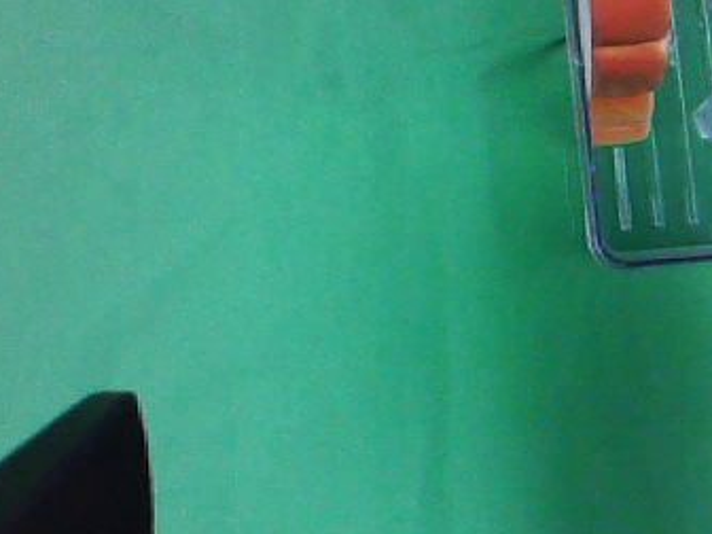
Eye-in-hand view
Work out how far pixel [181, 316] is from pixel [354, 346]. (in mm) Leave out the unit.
57

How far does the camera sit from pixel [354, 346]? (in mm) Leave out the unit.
343

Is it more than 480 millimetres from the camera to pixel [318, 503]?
nope

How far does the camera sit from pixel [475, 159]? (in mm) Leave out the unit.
343

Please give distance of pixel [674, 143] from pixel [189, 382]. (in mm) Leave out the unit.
176

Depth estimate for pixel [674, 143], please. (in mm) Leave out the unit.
335

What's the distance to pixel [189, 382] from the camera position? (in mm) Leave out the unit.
348

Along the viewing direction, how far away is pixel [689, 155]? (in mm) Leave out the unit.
334

